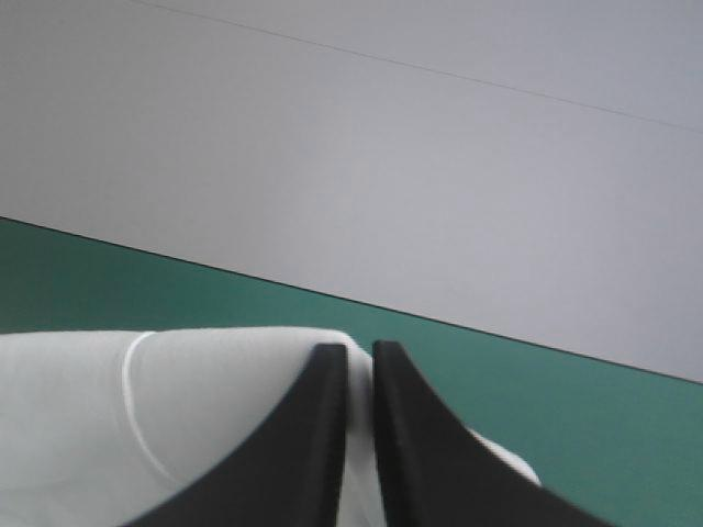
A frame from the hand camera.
The estimated depth of the spot at pixel (x=436, y=279) from the camera is 0.473 m.
The camera is separated from the spot at pixel (x=516, y=153) by 0.582 m.
The distance from the camera to the spot at pixel (x=444, y=150) exceeds that to the spot at pixel (x=26, y=208) by 0.105 m.
Measured from the camera, the farther of the spot at pixel (x=431, y=419) and the spot at pixel (x=637, y=495) is the spot at pixel (x=637, y=495).
The distance between the lens and the spot at pixel (x=219, y=228) is 0.481 m.
The estimated distance from the spot at pixel (x=431, y=419) to the spot at pixel (x=26, y=208) is 0.482 m.
